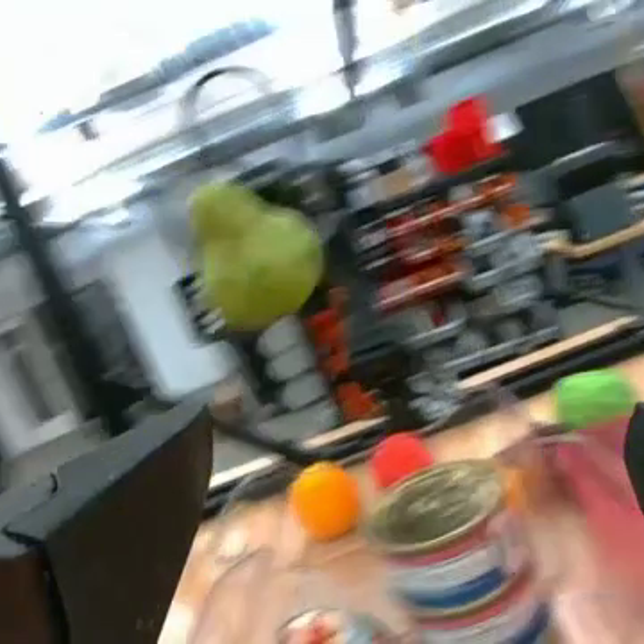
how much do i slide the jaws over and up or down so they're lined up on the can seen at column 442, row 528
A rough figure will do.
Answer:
right 30 millimeters, down 148 millimeters
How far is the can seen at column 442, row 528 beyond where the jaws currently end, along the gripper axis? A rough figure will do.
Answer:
around 147 millimeters
